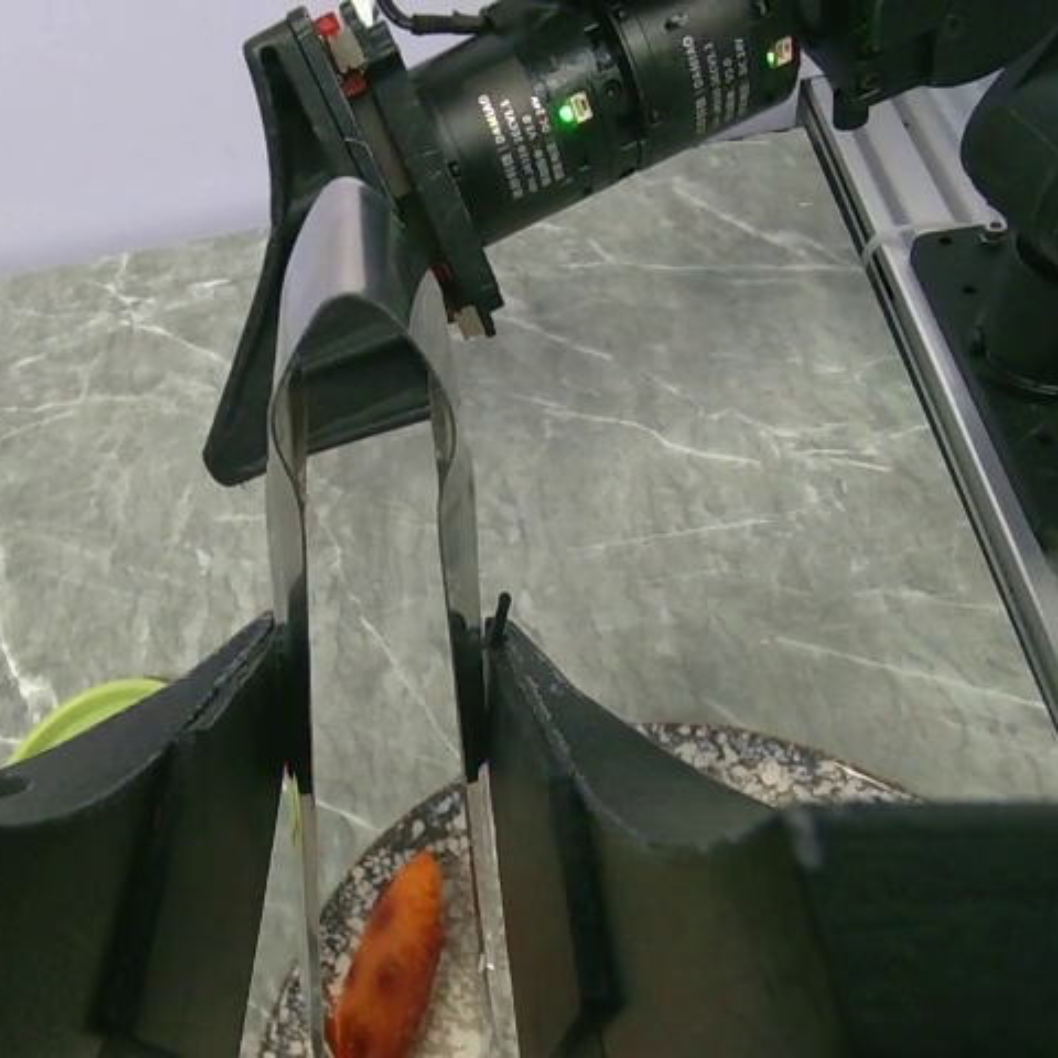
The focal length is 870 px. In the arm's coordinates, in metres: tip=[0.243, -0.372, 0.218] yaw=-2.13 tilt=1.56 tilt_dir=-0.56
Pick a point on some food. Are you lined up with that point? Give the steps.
Food: pixel (378, 1015)
Where the gripper would land if lowered vertically: (553, 936)
Gap right in the image ~ -0.053 m
Gap up in the image ~ -0.028 m
Image right, in the arm's axes = (cos(yaw), sin(yaw)) = (cos(-2.13), sin(-2.13)) = (-0.531, -0.848)
Image up, in the arm's axes = (-sin(yaw), cos(yaw)) = (0.848, -0.531)
Move = gap right * image right + gap up * image up = -0.053 * (-0.531, -0.848) + (-0.028) * (0.848, -0.531) = (0.004, 0.060) m
Goal = tip + move = (0.243, -0.372) + (0.004, 0.060) = (0.247, -0.312) m
Distance to move = sqrt(0.004**2 + 0.060**2) = 0.060 m
Lined up (within 0.02 m)? 0.060 >= 0.02, so no
